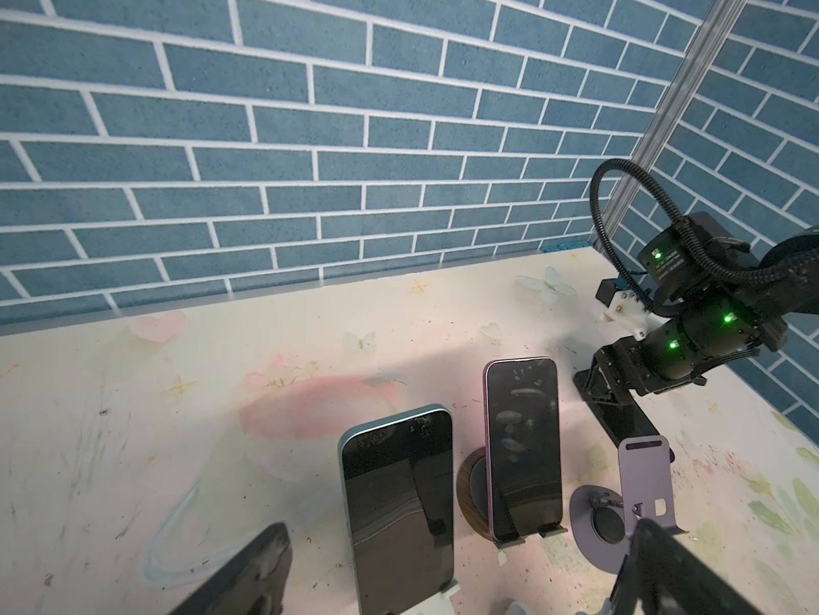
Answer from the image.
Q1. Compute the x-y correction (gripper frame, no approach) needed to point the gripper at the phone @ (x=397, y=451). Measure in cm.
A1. left: 3.7 and down: 6.5

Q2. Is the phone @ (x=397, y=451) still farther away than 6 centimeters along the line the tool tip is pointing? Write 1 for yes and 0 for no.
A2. 1

